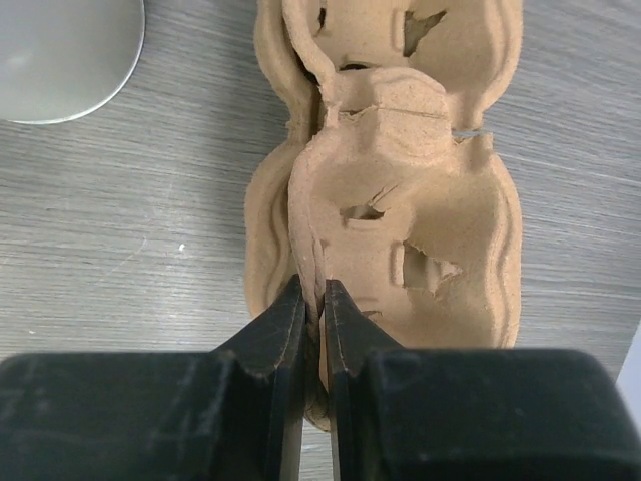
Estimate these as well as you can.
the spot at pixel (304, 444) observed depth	27 centimetres
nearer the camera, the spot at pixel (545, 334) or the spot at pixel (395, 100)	the spot at pixel (395, 100)
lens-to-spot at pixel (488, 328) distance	15 centimetres
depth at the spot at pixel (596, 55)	26 centimetres
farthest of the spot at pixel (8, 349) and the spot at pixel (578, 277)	the spot at pixel (578, 277)
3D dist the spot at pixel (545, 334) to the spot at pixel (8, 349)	36 centimetres
